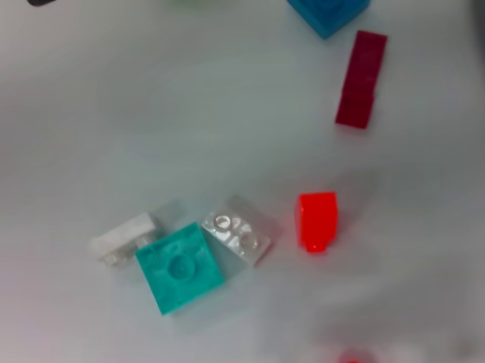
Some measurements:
If the dark red block near <361, 79> had been mistakenly moved to exactly where the teal block near <181, 266> is, which way would it need to go back in the image, right or left?

Right

For a loop over y counting down from height-1 in top-left-origin pixel coordinates, which is reached first, the teal block near <181, 266> or the dark red block near <361, 79>?

The teal block

In a frame centered on the teal block near <181, 266> with image x pointing right, is the x coordinate of the dark red block near <361, 79> negative or positive?

Positive

If fog creeps into the image from the bottom edge, which of the teal block near <181, 266> or the dark red block near <361, 79> is swallowed first?

The teal block

